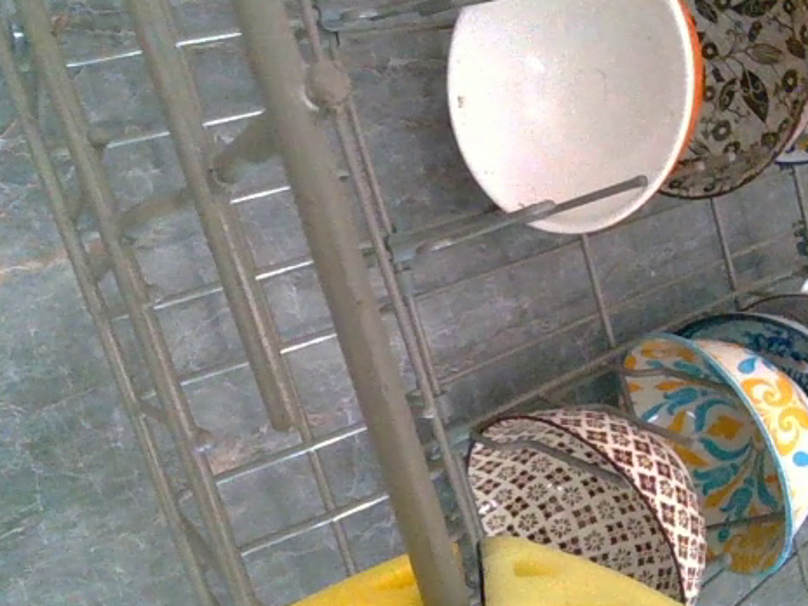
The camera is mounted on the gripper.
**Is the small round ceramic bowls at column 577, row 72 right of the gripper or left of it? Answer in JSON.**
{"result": "right"}

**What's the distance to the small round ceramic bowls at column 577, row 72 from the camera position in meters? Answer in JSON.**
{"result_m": 0.29}

